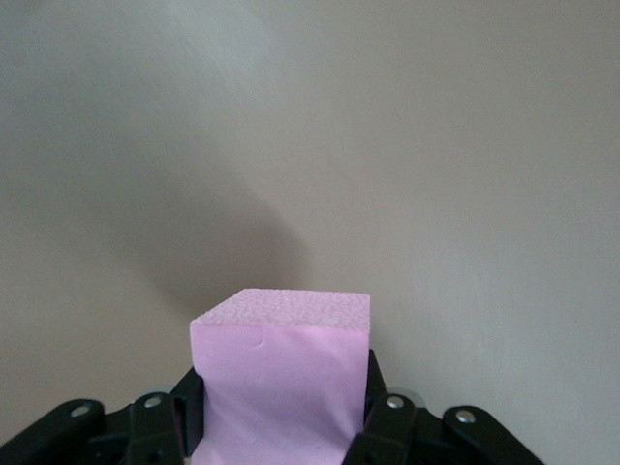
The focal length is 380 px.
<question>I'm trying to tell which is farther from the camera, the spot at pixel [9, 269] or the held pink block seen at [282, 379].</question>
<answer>spot at pixel [9, 269]</answer>
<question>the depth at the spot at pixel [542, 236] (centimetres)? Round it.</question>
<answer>25</answer>
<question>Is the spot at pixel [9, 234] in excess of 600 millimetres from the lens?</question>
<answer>No</answer>
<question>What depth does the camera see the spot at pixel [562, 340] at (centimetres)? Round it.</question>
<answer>25</answer>
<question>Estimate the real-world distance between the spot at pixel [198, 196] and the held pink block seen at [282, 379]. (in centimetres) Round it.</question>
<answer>15</answer>
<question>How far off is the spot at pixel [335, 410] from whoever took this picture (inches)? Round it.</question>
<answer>5</answer>
